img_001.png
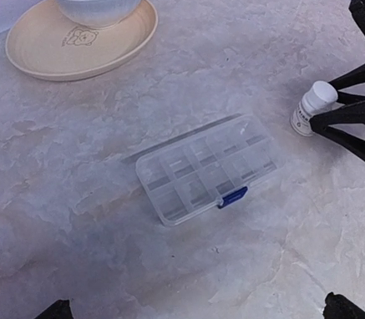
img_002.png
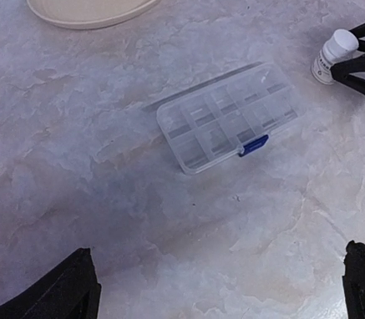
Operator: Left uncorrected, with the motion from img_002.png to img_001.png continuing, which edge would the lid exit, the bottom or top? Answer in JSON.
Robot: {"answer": "bottom"}
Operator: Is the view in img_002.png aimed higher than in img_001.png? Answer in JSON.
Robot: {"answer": "no"}
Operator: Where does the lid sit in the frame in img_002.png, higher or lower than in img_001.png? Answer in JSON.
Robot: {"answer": "higher"}
